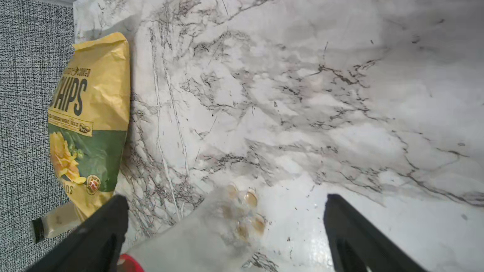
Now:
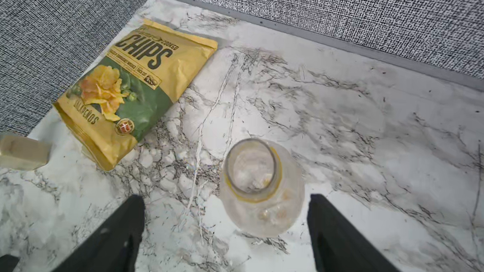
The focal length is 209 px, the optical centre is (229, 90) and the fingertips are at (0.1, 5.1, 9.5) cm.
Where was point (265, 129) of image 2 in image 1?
[210, 120]
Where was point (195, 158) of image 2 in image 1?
[167, 180]
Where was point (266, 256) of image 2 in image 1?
out of view
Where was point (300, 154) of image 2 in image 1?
[256, 140]
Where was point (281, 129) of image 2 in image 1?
[226, 112]
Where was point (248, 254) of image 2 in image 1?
out of view
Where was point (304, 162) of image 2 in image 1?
[265, 152]
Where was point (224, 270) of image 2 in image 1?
out of view
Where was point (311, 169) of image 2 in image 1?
[277, 160]
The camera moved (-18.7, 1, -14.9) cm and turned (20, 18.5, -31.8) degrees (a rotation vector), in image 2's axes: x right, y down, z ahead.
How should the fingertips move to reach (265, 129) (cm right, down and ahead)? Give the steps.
Same point in image 1: (210, 120)
Lens distortion: small
Without the rotation = (210, 120) rotated by (-20, -18.5, 31.8) degrees = (94, 166)
Shift in x = 94 - 265 = -171 px
Pixels from centre = 94 - 229 = -135 px
Depth = (focal length * move right - pixels from centre * move ahead) / shift = (209 * (-18.7) - (-135) * (-14.9)) / (-171) = (-3908.3 - 2011.5) / (-171) = -5919.8 / (-171) = 34.6 cm
Right of the camera ~ 6.0 cm
Down from the camera ~ 6.0 cm
From the fingertips = (right, down, depth) - fingertips = (6.0, 6.0, 34.6) - (0.1, 5.1, 9.5) = (5.9, 0.9, 25.1) cm
Would closing now pinch that exact spot? no
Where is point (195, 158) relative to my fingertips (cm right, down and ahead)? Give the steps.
Same point in image 1: (167, 180)
Lens distortion: small
Without the rotation = (167, 180) rotated by (-20, -18.5, 31.8) degrees = (-32, 220)
Shift in x = -32 - 195 = -227 px
Pixels from centre = -32 - 229 = -261 px
Depth = (focal length * move right - pixels from centre * move ahead) / shift = (209 * (-18.7) - (-261) * (-14.9)) / (-227) = (-3908.3 - 3888.9) / (-227) = -7797.2 / (-227) = 34.3 cm
Right of the camera ~ -5.5 cm
Down from the camera ~ 10.4 cm
From the fingertips = (right, down, depth) - fingertips = (-5.5, 10.4, 34.3) - (0.1, 5.1, 9.5) = (-5.6, 5.3, 24.8) cm
Would closing now pinch that exact spot? no
